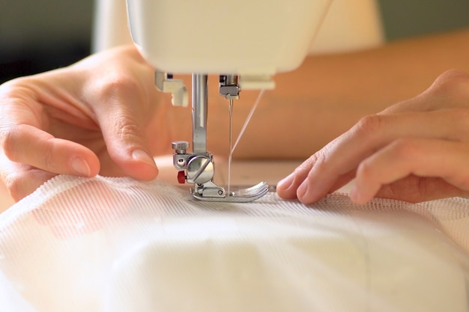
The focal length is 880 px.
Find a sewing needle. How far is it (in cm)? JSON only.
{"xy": [230, 145], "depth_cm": 30.5}
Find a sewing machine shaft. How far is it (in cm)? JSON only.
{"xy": [200, 155], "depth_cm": 29.1}
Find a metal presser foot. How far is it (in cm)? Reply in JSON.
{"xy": [205, 177], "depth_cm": 29.2}
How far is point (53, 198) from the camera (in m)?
0.269
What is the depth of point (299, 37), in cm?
26.3
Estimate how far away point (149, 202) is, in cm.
27.9
